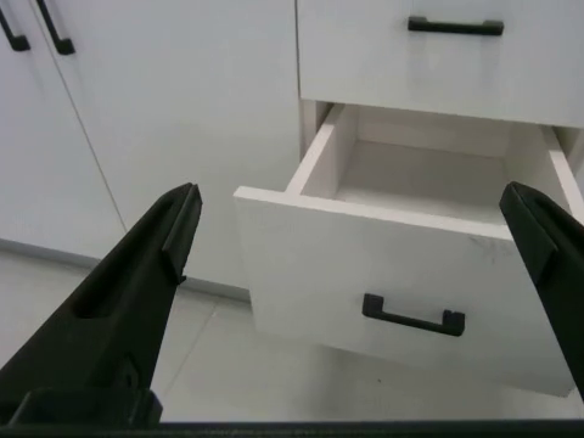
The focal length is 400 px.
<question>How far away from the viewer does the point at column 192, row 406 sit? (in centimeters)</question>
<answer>76.0cm.</answer>
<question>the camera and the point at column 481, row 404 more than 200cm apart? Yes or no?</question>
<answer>No.</answer>
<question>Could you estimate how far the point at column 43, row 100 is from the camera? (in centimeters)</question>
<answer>68.8cm.</answer>
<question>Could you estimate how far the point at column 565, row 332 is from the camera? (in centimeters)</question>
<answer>9.5cm.</answer>
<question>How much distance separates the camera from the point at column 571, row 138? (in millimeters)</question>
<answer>486mm.</answer>
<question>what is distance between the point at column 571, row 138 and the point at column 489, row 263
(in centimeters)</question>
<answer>27.9cm.</answer>
